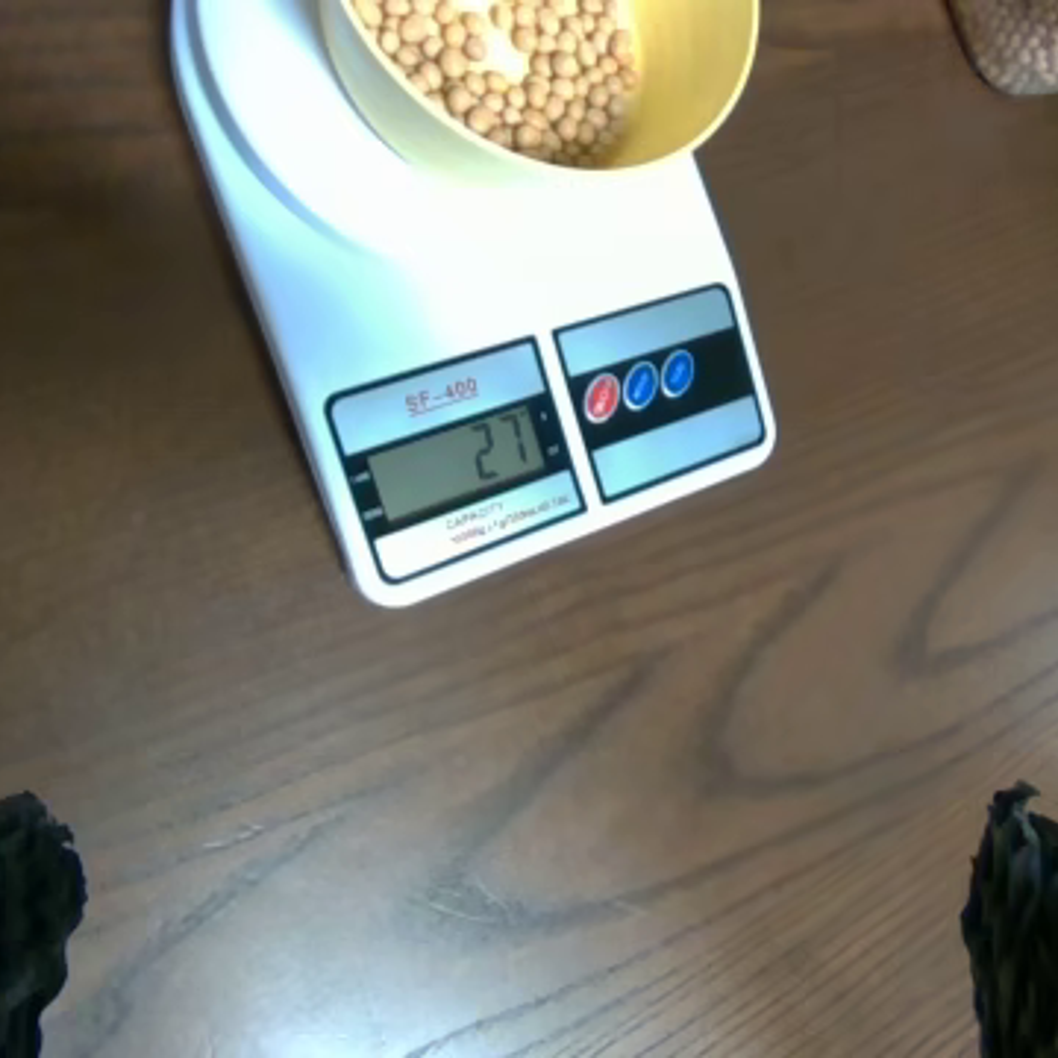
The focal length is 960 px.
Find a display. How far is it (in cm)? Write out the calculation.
Location: (480, 454)
Edges: (381, 488), (535, 437)
Size in the image = √((535 − 381)² + (488 − 437)²) = 162 px
Physical size ≈ 4.9 cm
Depth = focal length × physical size ÷ size in the image = 960 × 4.9 ÷ 162 = 29.0 cm
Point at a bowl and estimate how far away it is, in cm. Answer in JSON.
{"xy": [683, 104], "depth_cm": 26.2}
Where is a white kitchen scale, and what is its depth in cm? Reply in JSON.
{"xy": [506, 327], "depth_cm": 28.2}
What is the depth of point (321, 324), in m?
0.26
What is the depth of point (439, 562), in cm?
27.3
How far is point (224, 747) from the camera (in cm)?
26.1
